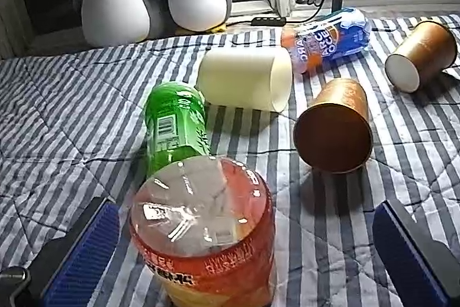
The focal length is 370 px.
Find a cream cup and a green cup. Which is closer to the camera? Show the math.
Cream cup: at (245, 80), depth ~ 41.0 cm
Green cup: at (174, 127), depth ~ 33.9 cm
Compare the depths: 33.9 < 41.0
Closer to the camera: green cup
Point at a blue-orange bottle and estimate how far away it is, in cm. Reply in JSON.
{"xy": [325, 38], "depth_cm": 48.4}
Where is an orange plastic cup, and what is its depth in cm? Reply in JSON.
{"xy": [210, 255], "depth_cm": 17.4}
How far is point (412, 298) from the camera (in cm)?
8.1
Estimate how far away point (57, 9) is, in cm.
85.5
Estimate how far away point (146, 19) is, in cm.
70.3
